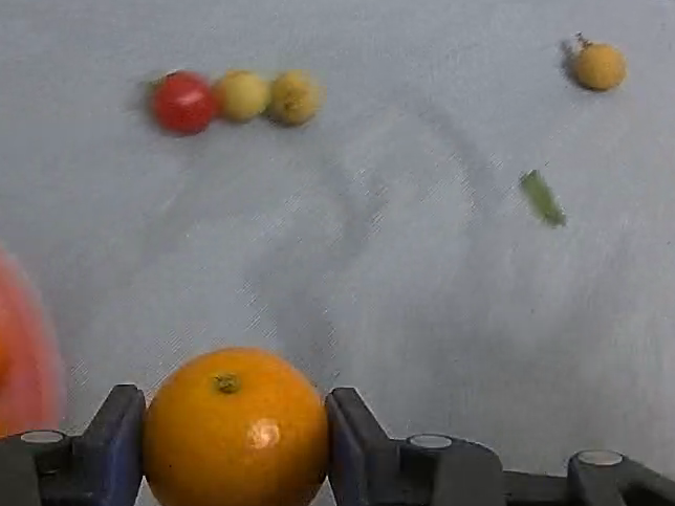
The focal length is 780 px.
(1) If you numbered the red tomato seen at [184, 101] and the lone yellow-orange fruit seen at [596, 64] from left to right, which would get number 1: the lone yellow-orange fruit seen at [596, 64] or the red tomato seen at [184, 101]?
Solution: The red tomato
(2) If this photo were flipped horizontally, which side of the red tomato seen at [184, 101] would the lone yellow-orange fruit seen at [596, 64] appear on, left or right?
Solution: Left
